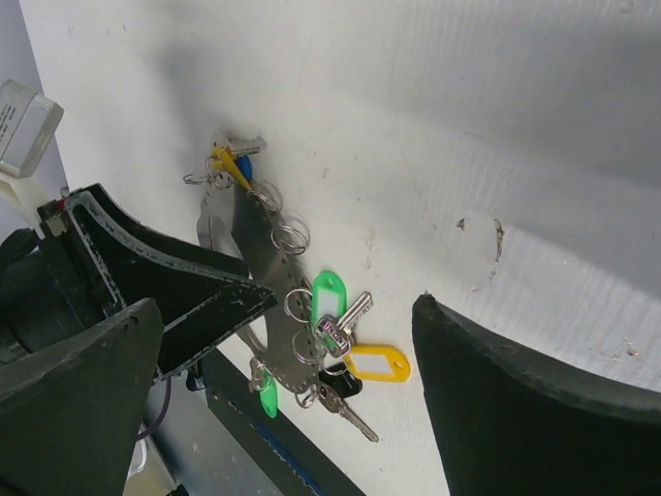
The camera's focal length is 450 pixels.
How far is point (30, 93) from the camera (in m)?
0.215
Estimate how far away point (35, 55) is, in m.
0.555
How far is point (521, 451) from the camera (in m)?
0.079
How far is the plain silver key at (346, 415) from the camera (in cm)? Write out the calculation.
Physical size ≈ 4.7 cm
Opposite edges: (320, 389), (373, 442)
Size in the image = √((373 - 320)² + (442 - 389)²) = 75 px
Depth = focal length · physical size / size in the image = 450 · 4.7 / 75 = 28.2 cm
